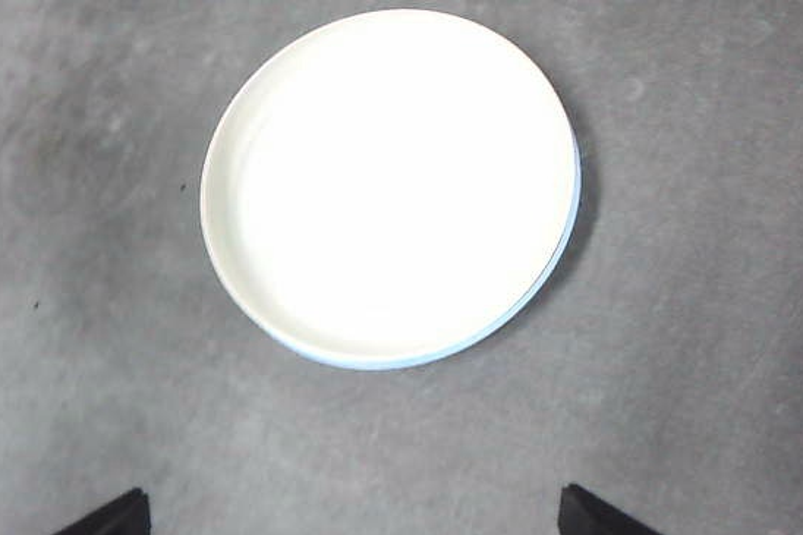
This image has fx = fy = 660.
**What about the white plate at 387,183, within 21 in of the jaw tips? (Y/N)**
Y

